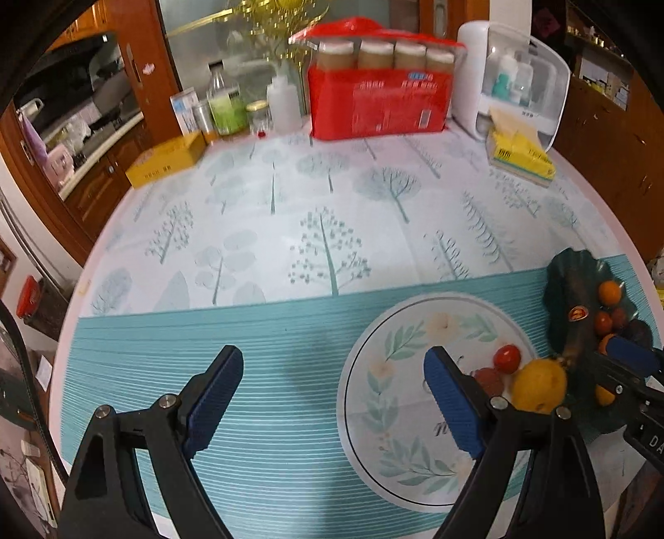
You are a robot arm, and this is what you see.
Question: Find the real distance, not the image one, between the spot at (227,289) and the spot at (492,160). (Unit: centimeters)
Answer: ~47.5 centimeters

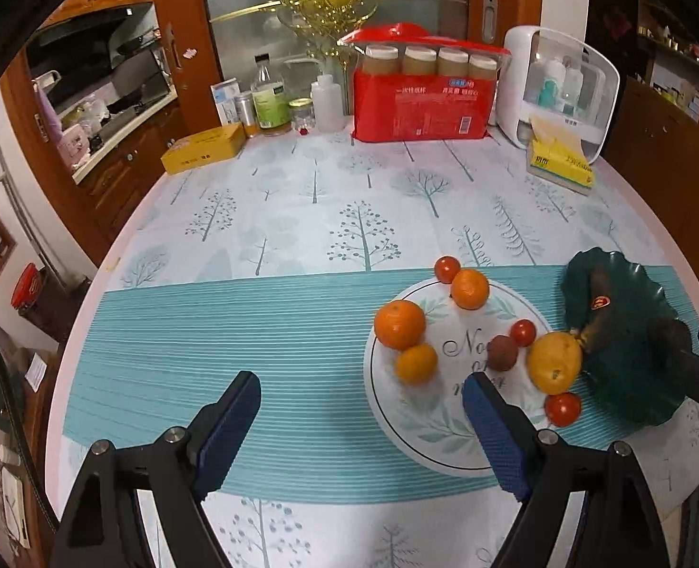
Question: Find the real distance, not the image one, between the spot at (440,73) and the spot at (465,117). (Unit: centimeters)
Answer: ~10.8 centimeters

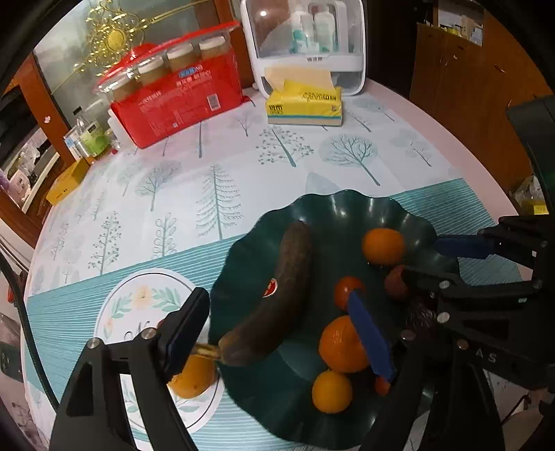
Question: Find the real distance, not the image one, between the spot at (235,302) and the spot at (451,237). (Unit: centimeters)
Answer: ~19.3 centimeters

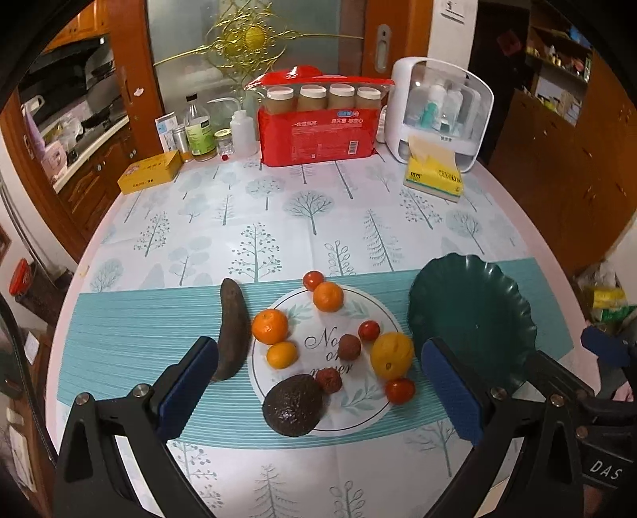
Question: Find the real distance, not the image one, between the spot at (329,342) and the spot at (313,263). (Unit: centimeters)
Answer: ~12.8 centimeters

